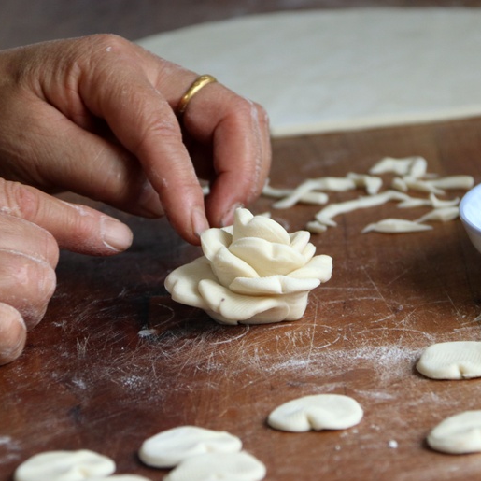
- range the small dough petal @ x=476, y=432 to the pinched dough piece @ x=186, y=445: 12 cm
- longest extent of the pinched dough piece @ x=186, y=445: 4 cm
